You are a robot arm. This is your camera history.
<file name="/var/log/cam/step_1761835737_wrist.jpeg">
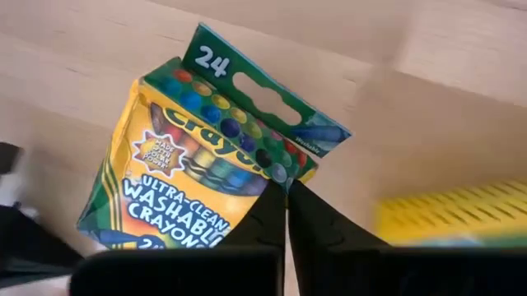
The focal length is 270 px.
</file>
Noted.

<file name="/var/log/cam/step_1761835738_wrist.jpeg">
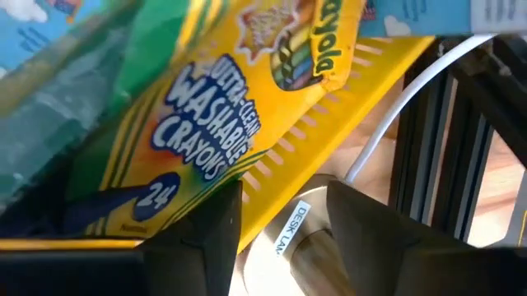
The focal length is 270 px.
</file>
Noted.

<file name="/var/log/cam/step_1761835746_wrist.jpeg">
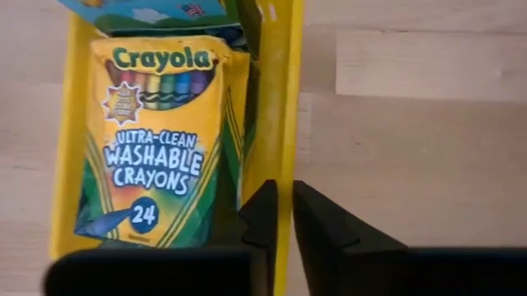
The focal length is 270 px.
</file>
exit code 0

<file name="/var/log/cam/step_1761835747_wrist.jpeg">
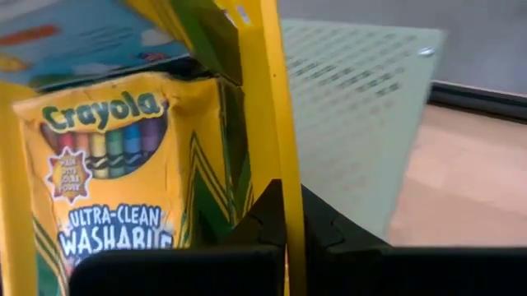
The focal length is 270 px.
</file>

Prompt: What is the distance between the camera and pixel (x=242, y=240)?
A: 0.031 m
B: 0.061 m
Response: B

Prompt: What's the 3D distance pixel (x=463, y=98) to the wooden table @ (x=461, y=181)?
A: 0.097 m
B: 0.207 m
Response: A

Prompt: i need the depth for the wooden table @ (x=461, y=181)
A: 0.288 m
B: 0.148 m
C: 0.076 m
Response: A

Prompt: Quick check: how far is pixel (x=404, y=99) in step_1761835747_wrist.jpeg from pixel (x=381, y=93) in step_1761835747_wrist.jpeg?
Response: 0.018 m

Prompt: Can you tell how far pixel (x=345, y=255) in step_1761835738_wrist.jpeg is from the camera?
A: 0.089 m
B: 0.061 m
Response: A

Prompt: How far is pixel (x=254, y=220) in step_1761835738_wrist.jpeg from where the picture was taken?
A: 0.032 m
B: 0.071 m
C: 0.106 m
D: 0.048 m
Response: C

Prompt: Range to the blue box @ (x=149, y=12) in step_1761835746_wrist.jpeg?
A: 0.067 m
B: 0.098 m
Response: B

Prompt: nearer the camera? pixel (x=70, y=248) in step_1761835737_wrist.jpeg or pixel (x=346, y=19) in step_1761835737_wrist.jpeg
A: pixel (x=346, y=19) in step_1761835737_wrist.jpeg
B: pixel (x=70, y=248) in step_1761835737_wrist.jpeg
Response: A

